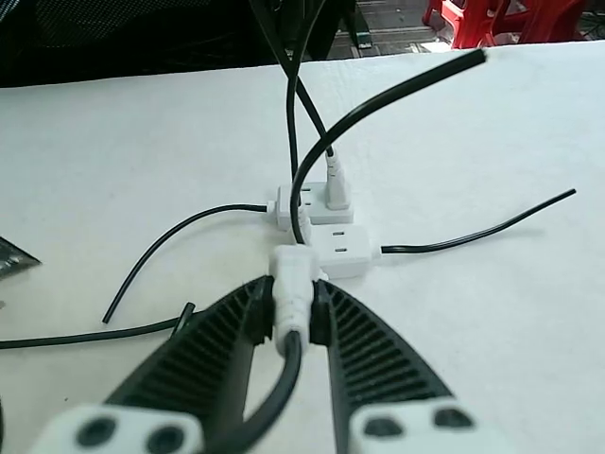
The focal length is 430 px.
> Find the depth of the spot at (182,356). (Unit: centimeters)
9.4 cm
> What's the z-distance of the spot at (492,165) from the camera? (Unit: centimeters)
30.7 cm
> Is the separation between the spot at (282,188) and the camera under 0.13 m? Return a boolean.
False
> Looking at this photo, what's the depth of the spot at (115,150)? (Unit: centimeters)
32.8 cm
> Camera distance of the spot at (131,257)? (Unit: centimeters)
27.3 cm
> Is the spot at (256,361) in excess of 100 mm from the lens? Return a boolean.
True
